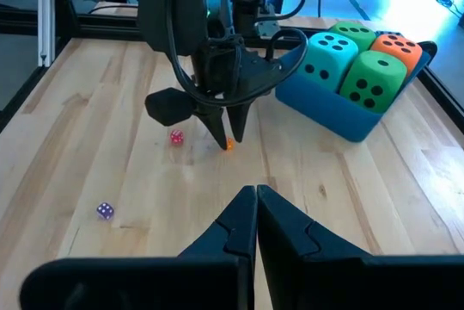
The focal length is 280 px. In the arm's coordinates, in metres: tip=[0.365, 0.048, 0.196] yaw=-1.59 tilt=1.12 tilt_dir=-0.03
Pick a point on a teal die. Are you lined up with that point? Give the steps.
Teal die: at (332, 52)
Going straight down, the gripper lands: below the picture
Offset right in the picture ≈ 0.148 m
Offset up in the picture ≈ 0.364 m
Picture right, in the arm's axes = (cos(yaw), sin(yaw)) = (cos(-1.59), sin(-1.59)) = (-0.019, -1.000)
Picture up, in the arm's axes = (-sin(yaw), cos(yaw)) = (1.000, -0.019)
Move = offset right × picture right + offset up × picture up = 0.148 × (-0.019, -1.000) + 0.364 × (1.000, -0.019) = (0.361, -0.155) m
Goal = tip + move = (0.365, 0.048) + (0.361, -0.155) = (0.726, -0.107) m
Length of the move = √(0.361² + (-0.155)²) = 0.393 m
Lined up (within 0.02 m)? 0.393 ≥ 0.02, so no
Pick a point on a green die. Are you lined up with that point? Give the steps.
Green die: at (372, 82)
Going straight down, the gripper lands: below the picture
Offset right in the picture ≈ 0.205 m
Offset up in the picture ≈ 0.316 m
Picture right, in the arm's axes = (cos(yaw), sin(yaw)) = (cos(-1.59), sin(-1.59)) = (-0.019, -1.000)
Picture up, in the arm's axes = (-sin(yaw), cos(yaw)) = (1.000, -0.019)
Move = offset right × picture right + offset up × picture up = 0.205 × (-0.019, -1.000) + 0.316 × (1.000, -0.019) = (0.312, -0.211) m
Goal = tip + move = (0.365, 0.048) + (0.312, -0.211) = (0.677, -0.163) m
Length of the move = √(0.312² + (-0.211)²) = 0.377 m
Lined up (within 0.02 m)? 0.377 ≥ 0.02, so no
